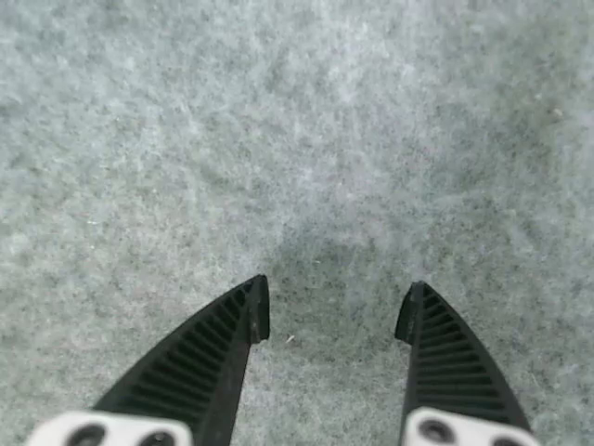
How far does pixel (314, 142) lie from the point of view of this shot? Approximately 5.1in
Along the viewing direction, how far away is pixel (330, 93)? Approximately 5.1in
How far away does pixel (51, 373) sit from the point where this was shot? Approximately 5.3in
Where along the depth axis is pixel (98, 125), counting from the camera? Approximately 4.9in
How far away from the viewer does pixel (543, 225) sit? Approximately 5.5in
